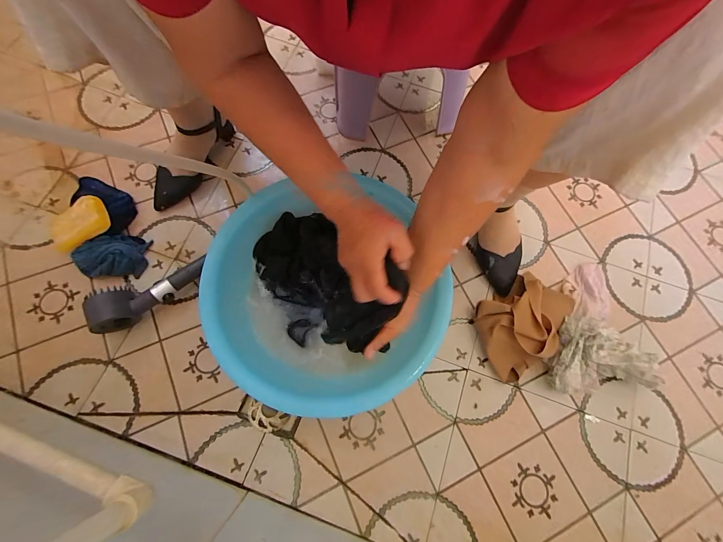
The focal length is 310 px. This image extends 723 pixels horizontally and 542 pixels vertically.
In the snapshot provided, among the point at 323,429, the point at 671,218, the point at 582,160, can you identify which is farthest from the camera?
the point at 671,218

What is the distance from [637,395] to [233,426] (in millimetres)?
708

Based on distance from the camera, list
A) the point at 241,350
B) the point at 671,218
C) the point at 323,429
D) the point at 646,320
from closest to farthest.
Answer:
the point at 241,350 < the point at 323,429 < the point at 646,320 < the point at 671,218

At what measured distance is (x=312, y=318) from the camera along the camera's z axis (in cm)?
53.0

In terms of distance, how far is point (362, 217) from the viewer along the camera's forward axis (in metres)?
0.350

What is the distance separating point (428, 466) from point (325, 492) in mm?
173

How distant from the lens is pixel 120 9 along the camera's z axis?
327mm

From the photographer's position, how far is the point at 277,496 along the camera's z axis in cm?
48.0

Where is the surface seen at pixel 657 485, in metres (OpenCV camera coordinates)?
(0.494, 0.358, 0.511)

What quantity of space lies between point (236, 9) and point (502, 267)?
0.539m

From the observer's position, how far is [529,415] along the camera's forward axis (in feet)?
1.748

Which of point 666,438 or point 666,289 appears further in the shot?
point 666,289

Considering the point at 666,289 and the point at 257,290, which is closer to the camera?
the point at 257,290

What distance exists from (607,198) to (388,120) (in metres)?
0.508

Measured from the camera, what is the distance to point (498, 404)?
0.540 m

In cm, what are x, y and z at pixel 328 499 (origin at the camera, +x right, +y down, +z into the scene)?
(-5.2, 36.2, 48.4)

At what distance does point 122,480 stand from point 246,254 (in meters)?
0.329

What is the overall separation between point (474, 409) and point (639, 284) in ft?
1.386

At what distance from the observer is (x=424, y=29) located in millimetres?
207

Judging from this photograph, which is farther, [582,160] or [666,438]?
[666,438]

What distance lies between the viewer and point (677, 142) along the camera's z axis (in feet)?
0.829

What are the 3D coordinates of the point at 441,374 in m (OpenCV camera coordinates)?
(0.145, 0.188, 0.554)

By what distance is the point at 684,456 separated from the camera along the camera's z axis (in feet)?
1.708
